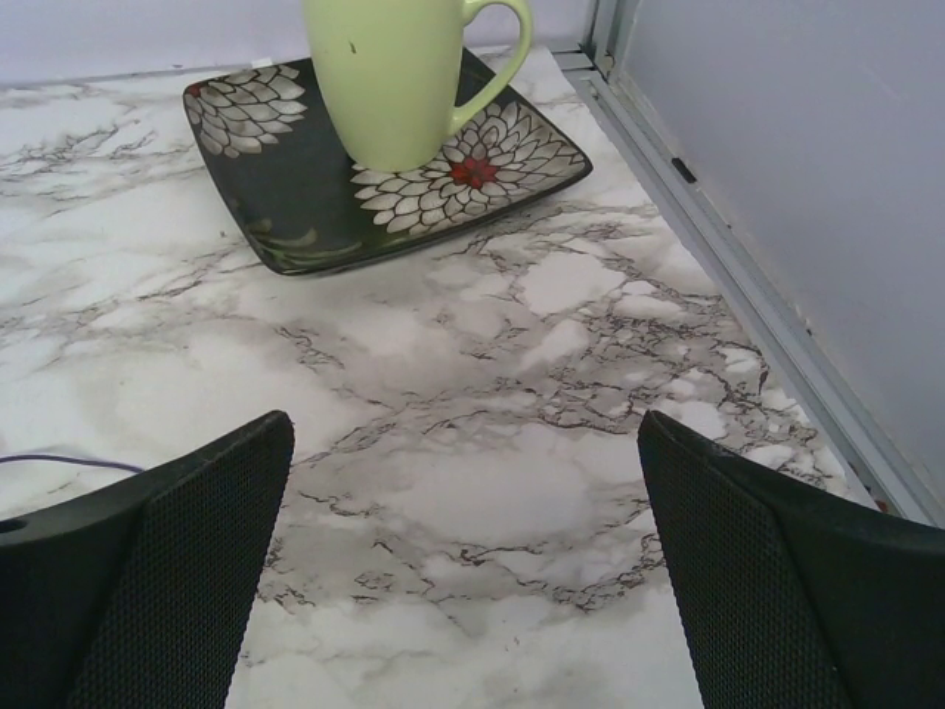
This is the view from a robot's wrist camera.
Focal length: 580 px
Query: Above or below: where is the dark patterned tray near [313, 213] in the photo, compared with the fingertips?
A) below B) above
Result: B) above
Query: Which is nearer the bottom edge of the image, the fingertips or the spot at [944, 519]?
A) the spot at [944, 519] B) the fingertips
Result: A) the spot at [944, 519]
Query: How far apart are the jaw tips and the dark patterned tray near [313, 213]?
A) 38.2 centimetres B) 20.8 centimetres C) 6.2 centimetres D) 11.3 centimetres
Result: B) 20.8 centimetres
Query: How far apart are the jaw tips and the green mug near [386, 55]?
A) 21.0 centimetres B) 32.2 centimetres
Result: A) 21.0 centimetres
